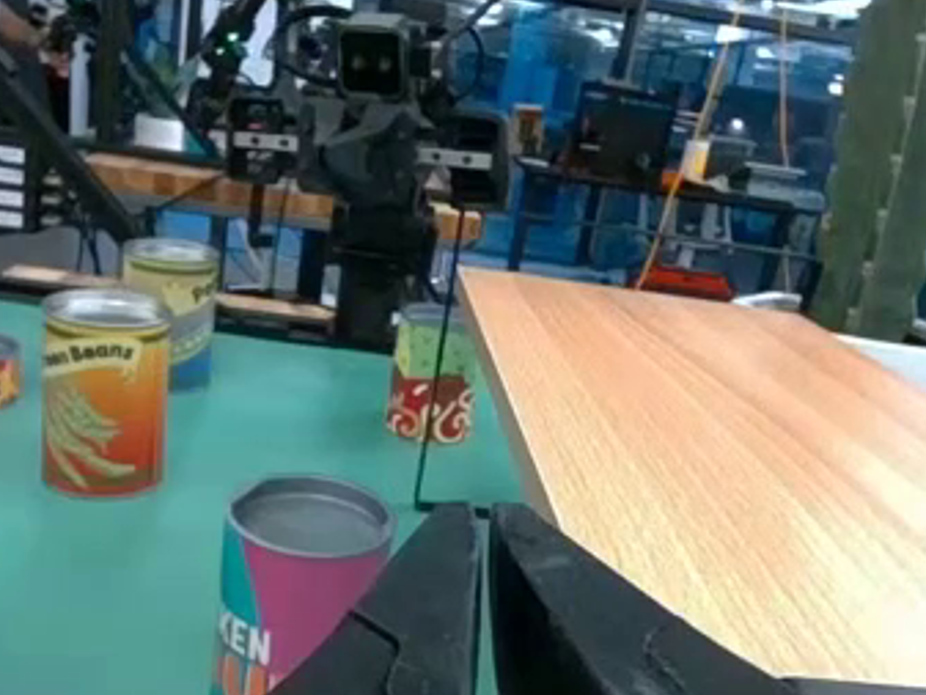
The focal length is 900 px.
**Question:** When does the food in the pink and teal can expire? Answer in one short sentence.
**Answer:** I can't tell its expiry date from this photo.

**Question:** How far ahead, along the approach direction, is the pink can at (298, 591) from the gripper fingers? A rough figure will do.
**Answer:** Approximately 6 inches.

**Question:** How far does the pink can at (298, 591) sit to either side of the jaws? A rough figure will do.
**Answer:** Should be 2 inches to the left.

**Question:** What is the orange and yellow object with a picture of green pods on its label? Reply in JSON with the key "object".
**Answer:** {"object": "can of green beans"}

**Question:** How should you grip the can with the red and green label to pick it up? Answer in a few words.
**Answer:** Grip firmly around its sides, keeping it upright.

